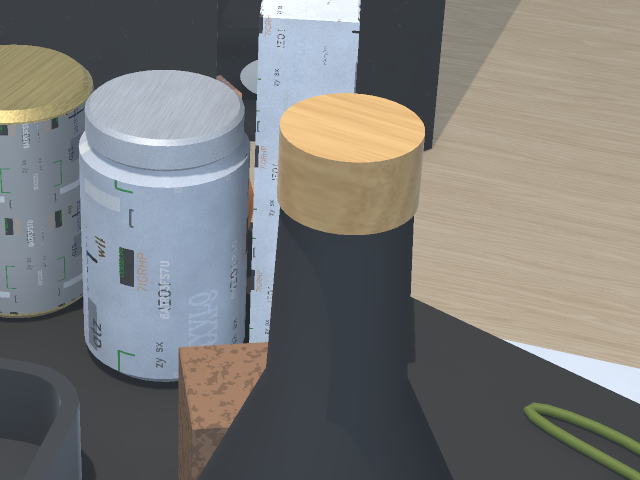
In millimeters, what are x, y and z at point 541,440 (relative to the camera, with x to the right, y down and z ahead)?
(96, 87, 758)

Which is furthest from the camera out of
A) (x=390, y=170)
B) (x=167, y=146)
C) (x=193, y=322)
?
(x=193, y=322)

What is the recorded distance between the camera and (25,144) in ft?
2.512

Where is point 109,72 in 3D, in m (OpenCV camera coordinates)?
(-0.320, -0.255, 2.646)

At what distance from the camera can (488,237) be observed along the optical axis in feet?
8.278

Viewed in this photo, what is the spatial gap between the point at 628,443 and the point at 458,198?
1.869 meters

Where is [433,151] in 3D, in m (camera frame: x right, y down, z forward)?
(0.178, -0.139, 2.734)

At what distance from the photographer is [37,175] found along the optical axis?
0.776 meters

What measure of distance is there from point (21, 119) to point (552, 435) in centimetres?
27.0

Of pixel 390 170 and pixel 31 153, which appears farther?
pixel 31 153

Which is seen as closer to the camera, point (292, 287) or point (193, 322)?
point (292, 287)

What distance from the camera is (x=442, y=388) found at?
0.787 meters

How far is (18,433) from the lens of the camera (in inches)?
28.89

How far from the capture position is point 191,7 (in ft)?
8.509

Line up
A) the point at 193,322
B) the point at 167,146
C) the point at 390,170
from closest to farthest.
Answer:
1. the point at 390,170
2. the point at 167,146
3. the point at 193,322

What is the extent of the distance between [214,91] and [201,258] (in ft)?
0.239

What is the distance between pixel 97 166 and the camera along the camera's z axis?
730mm

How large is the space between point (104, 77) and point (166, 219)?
1954 millimetres

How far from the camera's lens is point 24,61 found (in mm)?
801

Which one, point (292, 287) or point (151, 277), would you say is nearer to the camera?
point (292, 287)

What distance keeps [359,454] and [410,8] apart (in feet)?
7.276

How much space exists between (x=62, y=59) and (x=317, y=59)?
0.506 ft

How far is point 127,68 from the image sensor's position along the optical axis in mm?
2643
